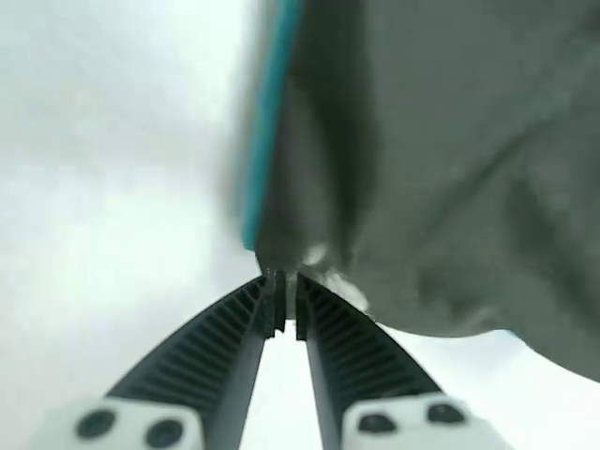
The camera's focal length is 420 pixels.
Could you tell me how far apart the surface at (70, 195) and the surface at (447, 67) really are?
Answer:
I'd say 14.7 cm.
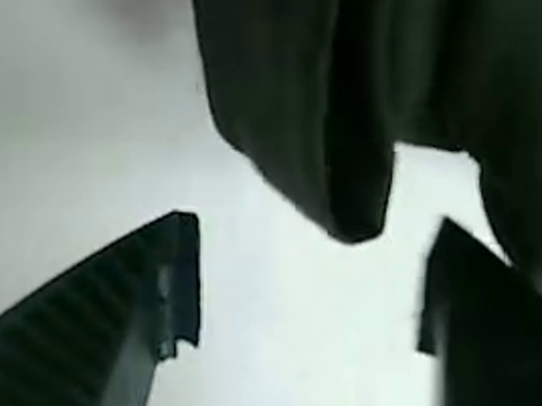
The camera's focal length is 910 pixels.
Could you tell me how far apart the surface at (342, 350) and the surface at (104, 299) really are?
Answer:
I'd say 6.6 cm.
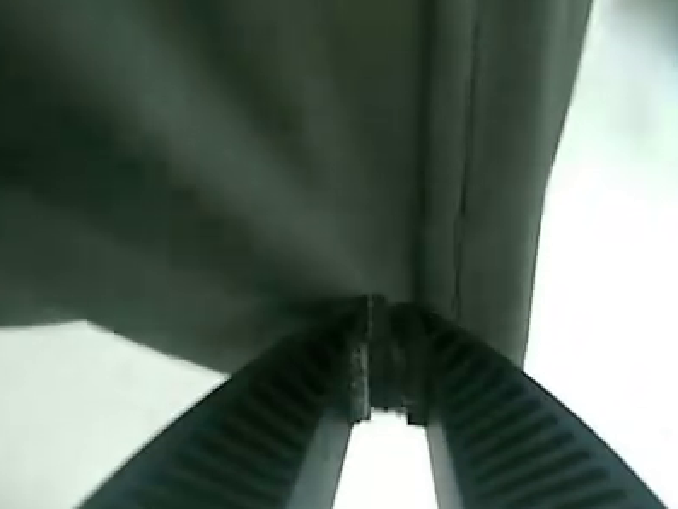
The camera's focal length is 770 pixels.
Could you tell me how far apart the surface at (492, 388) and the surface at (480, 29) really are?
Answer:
I'd say 5.6 cm.
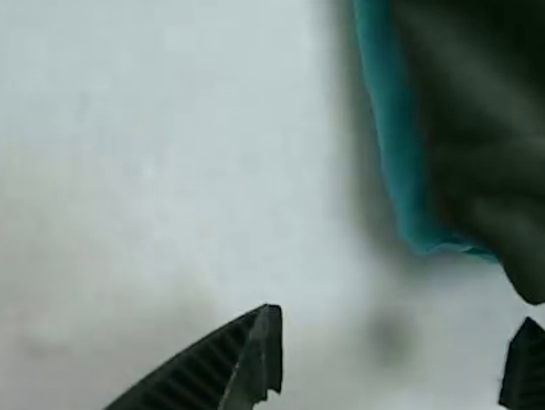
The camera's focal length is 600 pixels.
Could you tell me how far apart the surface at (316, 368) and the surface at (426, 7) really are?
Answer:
I'd say 9.4 cm.
